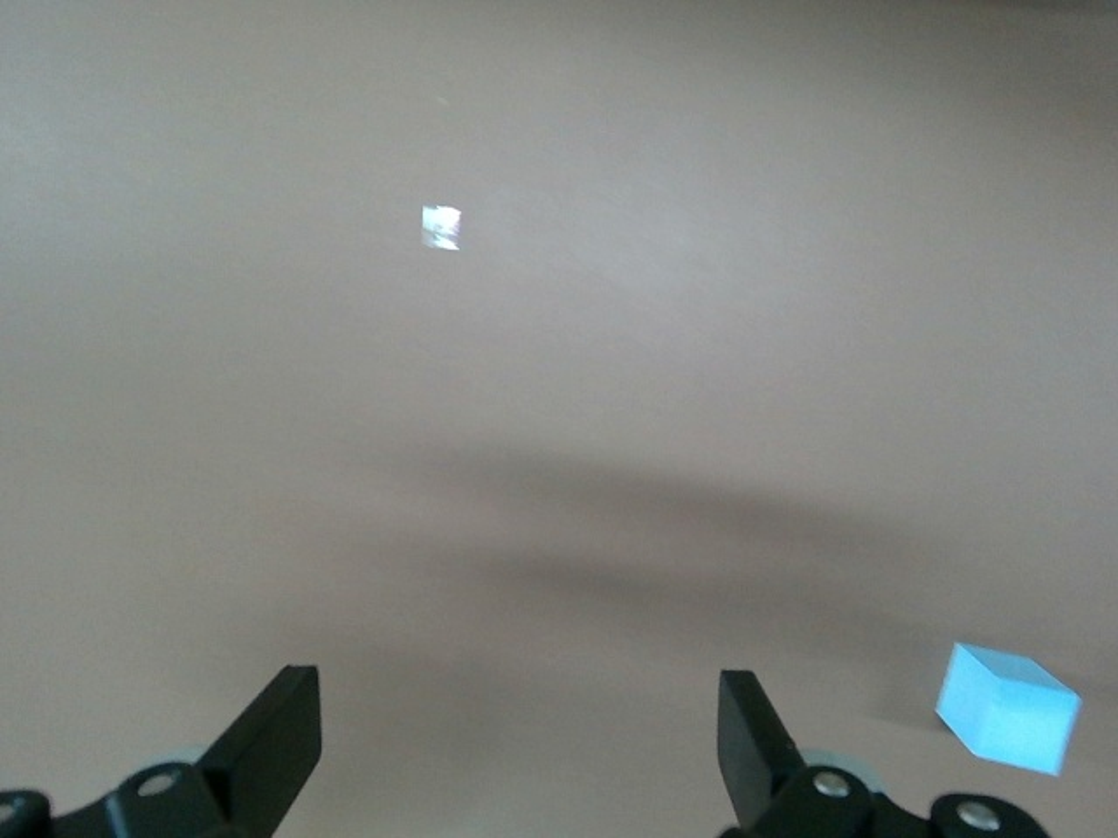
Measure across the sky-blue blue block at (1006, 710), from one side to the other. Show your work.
Actual size ≈ 8.3 cm
Opposite edges: (992, 760), (1022, 656)
Size in pixels = √((1022 − 992)² + (760 − 656)²) = 108 px
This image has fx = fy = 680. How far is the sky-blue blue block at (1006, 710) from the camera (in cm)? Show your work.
Distance = focal length × actual size / size in pixels = 680 × 8.3 / 108 = 52.3 cm
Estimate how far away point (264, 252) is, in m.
0.53
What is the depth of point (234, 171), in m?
0.52
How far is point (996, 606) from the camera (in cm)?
52.6
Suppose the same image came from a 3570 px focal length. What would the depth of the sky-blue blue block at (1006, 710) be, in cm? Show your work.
Distance = focal length × actual size / size in pixels = 3570 × 8.3 / 108 = 274.4 cm
